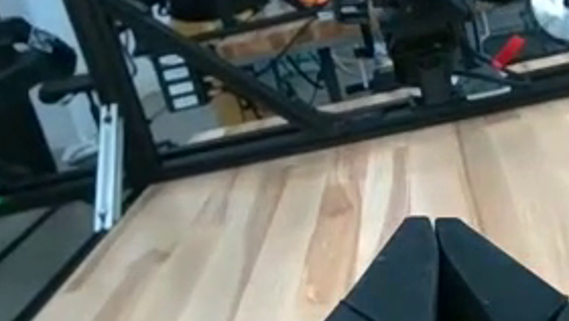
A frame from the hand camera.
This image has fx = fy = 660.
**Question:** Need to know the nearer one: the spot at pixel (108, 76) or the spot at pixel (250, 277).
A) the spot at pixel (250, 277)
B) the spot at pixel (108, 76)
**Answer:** A) the spot at pixel (250, 277)

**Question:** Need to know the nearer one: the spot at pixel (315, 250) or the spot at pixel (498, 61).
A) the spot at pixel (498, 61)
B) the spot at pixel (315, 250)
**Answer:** B) the spot at pixel (315, 250)

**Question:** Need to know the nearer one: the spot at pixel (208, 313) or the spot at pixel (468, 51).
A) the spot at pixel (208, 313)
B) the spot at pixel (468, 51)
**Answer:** A) the spot at pixel (208, 313)

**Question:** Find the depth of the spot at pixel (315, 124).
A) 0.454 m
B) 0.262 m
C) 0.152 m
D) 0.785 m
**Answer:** D) 0.785 m

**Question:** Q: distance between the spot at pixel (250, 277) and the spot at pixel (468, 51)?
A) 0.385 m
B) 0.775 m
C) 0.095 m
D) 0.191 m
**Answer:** A) 0.385 m

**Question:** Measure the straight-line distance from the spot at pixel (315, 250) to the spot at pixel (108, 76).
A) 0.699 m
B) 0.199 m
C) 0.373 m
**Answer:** C) 0.373 m

